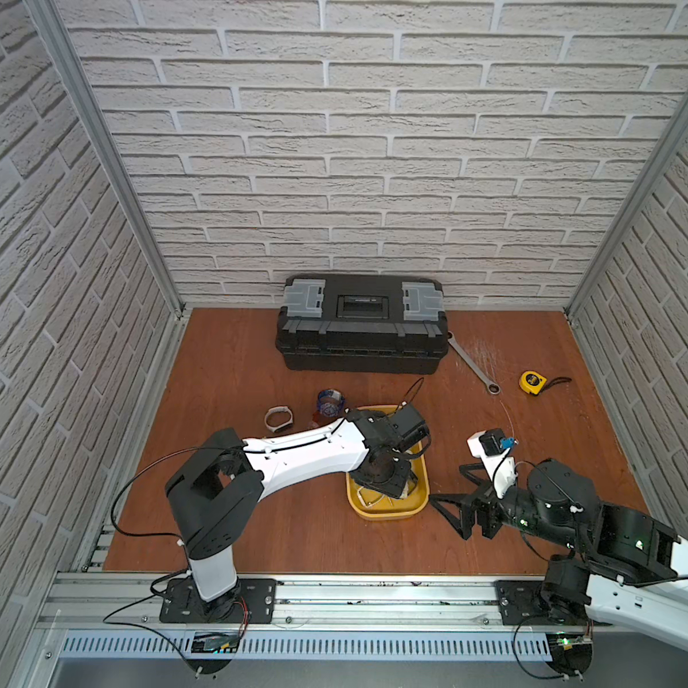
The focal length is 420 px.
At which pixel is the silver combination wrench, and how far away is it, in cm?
(493, 388), 105.4 cm
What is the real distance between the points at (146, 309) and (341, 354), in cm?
55.3
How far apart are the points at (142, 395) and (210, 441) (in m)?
0.718
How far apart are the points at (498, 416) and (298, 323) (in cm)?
53.1
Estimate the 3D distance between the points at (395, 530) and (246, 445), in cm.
48.6
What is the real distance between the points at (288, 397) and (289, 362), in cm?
9.9
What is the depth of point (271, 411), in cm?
99.6
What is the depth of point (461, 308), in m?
1.267
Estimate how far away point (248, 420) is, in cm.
99.6
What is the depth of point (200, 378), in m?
1.075
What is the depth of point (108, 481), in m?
0.942
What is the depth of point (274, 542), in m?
0.830
